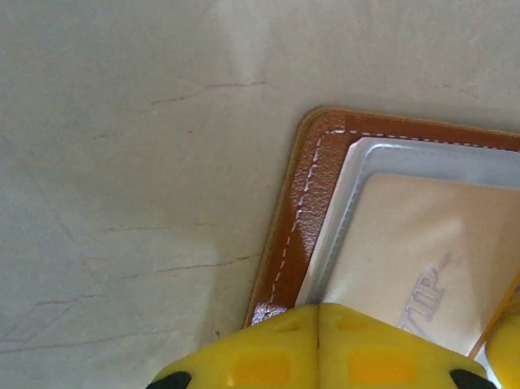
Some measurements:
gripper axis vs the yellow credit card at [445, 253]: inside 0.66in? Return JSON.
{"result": false}
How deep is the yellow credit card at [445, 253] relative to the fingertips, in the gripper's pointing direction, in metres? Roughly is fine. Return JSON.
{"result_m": 0.01}
